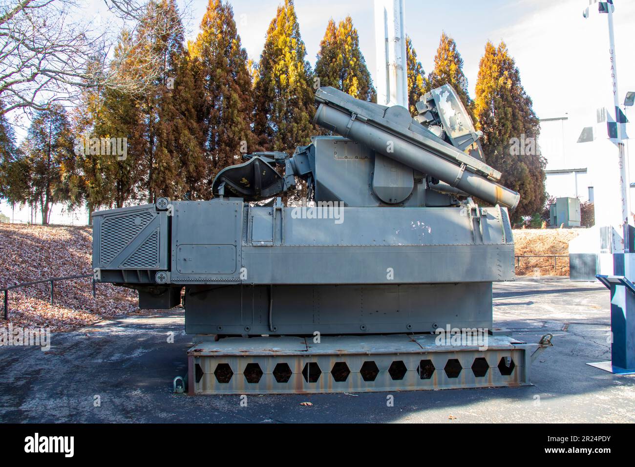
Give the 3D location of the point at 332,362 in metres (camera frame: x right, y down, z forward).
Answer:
(0.20, 1.69, 6.18)

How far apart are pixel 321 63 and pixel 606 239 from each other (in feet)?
61.5

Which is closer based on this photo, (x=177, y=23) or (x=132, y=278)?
(x=132, y=278)

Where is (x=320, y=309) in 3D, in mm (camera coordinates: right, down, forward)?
(47, 1131, 6953)

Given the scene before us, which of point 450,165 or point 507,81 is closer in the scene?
point 450,165

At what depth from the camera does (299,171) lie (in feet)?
24.4

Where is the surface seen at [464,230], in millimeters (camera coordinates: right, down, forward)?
(2024, -37, 6457)

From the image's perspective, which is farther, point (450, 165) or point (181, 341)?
point (181, 341)

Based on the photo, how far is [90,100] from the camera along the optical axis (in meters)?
14.7

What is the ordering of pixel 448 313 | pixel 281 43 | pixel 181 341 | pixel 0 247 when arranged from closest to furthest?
pixel 448 313, pixel 181 341, pixel 0 247, pixel 281 43

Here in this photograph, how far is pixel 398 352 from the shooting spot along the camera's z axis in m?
6.12

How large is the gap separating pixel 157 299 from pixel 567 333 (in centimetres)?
857

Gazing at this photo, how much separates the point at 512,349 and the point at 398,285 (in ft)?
5.73

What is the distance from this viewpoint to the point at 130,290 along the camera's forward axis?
52.9 ft

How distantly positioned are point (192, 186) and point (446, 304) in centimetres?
1476

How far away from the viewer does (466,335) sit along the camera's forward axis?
22.4 ft

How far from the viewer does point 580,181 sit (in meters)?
36.9

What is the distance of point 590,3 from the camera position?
7.45 meters

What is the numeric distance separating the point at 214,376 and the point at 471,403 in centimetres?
324

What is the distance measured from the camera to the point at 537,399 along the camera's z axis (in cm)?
582

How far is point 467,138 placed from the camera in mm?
7199

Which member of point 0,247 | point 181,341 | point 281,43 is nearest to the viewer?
point 181,341
